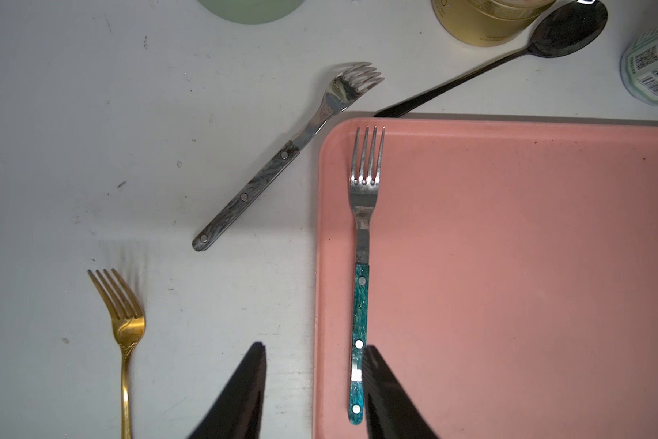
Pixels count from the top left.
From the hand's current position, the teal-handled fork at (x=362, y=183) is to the right.
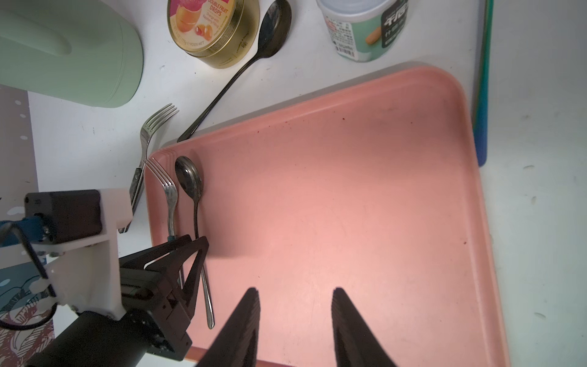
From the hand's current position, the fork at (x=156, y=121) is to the left.
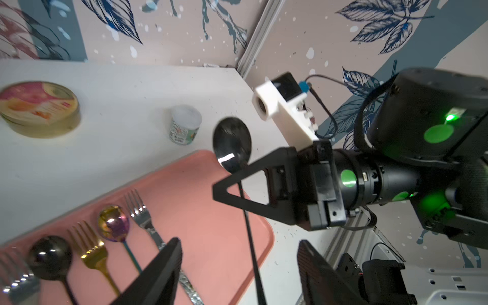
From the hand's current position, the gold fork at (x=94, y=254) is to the left.
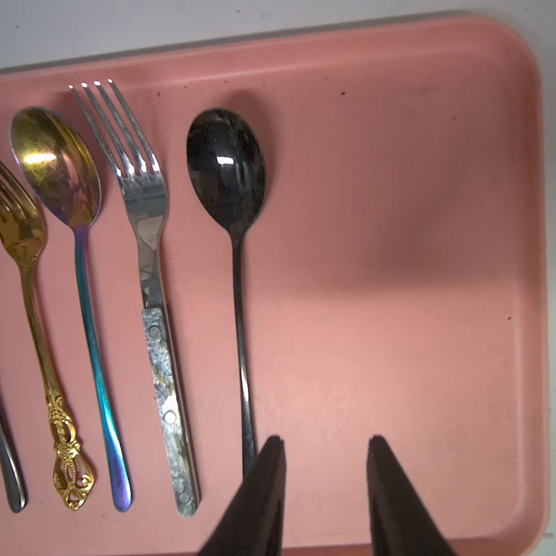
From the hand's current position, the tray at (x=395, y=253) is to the right.
